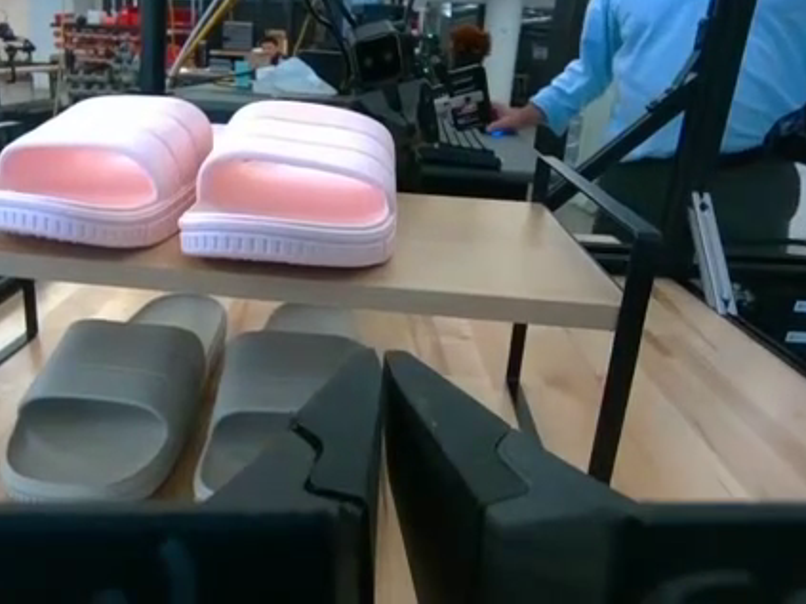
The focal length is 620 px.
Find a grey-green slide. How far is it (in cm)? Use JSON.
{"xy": [115, 395], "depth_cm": 35.6}
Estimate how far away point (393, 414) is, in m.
0.088
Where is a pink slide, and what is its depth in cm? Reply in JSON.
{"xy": [296, 178], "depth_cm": 29.9}
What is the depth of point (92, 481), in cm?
32.8
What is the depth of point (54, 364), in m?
0.382
